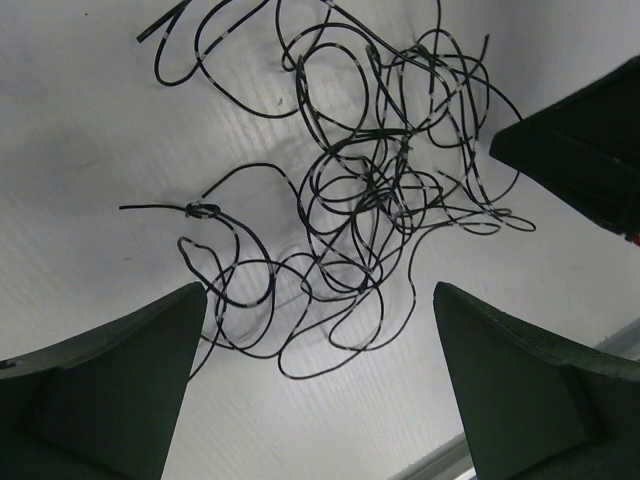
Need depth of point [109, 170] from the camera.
0.161 m
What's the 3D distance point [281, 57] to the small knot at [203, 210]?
0.075 m
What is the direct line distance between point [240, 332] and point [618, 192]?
0.181 m
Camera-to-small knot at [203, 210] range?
0.176 m
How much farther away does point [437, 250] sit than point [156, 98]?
0.061 m
